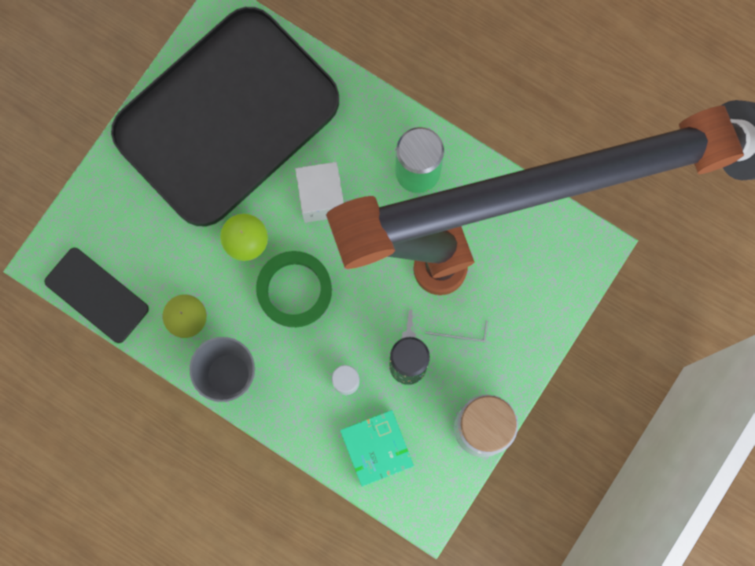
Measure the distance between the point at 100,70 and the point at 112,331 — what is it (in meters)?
0.887

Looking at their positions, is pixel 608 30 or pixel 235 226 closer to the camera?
pixel 235 226

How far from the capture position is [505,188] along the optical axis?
149.0 centimetres

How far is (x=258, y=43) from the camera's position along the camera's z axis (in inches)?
77.16

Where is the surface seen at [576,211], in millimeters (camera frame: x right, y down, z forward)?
(288, -103, 1920)

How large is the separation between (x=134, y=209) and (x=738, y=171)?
33.27 inches

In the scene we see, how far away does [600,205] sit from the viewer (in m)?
2.559

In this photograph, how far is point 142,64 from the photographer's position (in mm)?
2607

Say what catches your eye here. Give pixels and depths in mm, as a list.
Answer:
- hex key [462, 337]: 1886 mm

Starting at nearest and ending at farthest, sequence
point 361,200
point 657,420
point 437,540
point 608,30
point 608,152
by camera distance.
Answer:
point 361,200, point 608,152, point 437,540, point 657,420, point 608,30

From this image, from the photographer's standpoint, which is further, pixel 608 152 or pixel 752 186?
pixel 752 186

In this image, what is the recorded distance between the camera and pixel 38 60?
2.609 metres

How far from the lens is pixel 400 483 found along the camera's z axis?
1856 millimetres

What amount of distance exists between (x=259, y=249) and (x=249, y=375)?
0.581 ft

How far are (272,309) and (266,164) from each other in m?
0.218

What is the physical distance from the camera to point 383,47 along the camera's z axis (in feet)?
8.571

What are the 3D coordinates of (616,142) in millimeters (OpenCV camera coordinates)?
(465, -273, 2579)

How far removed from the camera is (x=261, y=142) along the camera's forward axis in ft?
6.347
